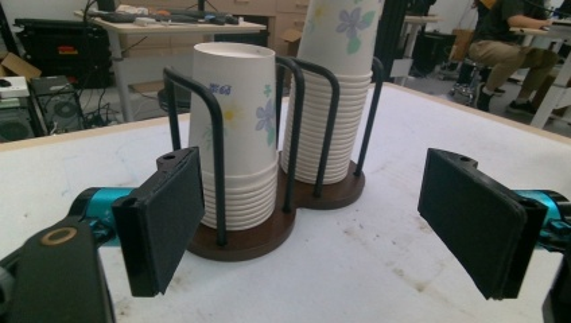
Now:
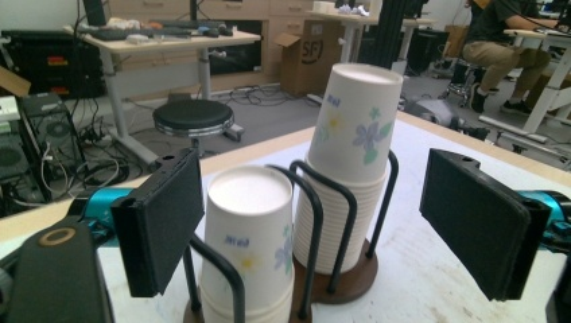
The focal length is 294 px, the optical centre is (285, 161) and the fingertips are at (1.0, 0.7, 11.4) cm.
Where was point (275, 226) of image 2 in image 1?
[256, 78]
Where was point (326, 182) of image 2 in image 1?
[310, 66]
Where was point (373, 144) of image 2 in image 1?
[356, 32]
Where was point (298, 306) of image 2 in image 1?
[282, 203]
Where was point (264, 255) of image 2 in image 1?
[245, 108]
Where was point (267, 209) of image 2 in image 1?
[248, 58]
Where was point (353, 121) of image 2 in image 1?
[336, 7]
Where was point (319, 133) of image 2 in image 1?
[306, 28]
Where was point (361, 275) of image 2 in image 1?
[348, 187]
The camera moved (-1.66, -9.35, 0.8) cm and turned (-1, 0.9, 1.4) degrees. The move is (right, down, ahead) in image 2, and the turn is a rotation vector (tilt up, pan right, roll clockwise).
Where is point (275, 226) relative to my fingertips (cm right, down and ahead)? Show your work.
Match in image 1: (256, 78)
Lens distortion: small
Without the rotation = (256, 78) rotated by (1, -0.9, -1.4) degrees = (249, 73)
Parallax in y = 73 − 226 = -153 px
Pixels from centre = 73 − 161 = -88 px
Depth = (focal length × move down − pixels from centre × move ahead) ÷ parallax = (294 × (-9.35) − (-88) × 0.8) ÷ (-153) = (-2748.9 − (-70.4)) ÷ (-153) = -2678.5 ÷ (-153) = 17.5 cm
Right of the camera = (x − centre x) × depth ÷ focal length = (275 − 285) × 17.5 ÷ 294 = -0.6 cm
Down from the camera = (y − centre y) × depth ÷ focal length = (226 − 161) × 17.5 ÷ 294 = 3.9 cm
From the fingertips = (right, down, depth) − fingertips = (-0.6, 3.9, 17.5) − (1.0, 0.7, 11.4) = (-1.6, 3.2, 6.1) cm
Between the fingers? no
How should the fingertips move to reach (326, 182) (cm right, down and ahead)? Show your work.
Match in image 1: (310, 66)
Lens distortion: small
Without the rotation = (310, 66) rotated by (1, -0.9, -1.4) degrees = (303, 60)
Parallax in y = 60 − 182 = -122 px
Pixels from centre = 60 − 161 = -101 px
Depth = (focal length × move down − pixels from centre × move ahead) ÷ parallax = (294 × (-9.35) − (-101) × 0.8) ÷ (-122) = (-2748.9 − (-80.8)) ÷ (-122) = -2668.1 ÷ (-122) = 21.9 cm
Right of the camera = (x − centre x) × depth ÷ focal length = (326 − 285) × 21.9 ÷ 294 = 3.1 cm
Down from the camera = (y − centre y) × depth ÷ focal length = (182 − 161) × 21.9 ÷ 294 = 1.6 cm
From the fingertips = (right, down, depth) − fingertips = (3.1, 1.6, 21.9) − (1.0, 0.7, 11.4) = (2.1, 0.9, 10.5) cm
Between the fingers? no
